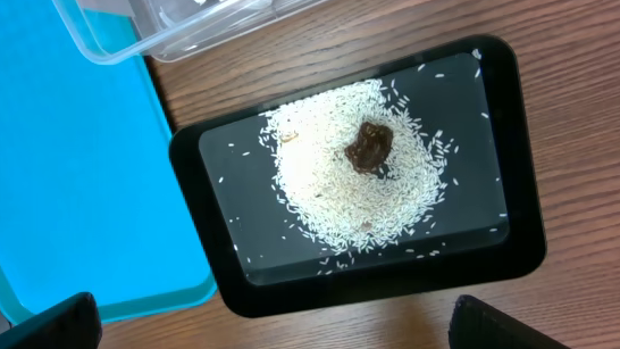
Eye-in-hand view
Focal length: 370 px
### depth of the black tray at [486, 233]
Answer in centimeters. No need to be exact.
32

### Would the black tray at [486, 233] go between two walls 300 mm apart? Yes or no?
Yes

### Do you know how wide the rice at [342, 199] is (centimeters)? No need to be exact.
13

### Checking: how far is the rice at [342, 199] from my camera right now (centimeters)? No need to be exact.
33

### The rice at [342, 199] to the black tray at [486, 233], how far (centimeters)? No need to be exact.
13

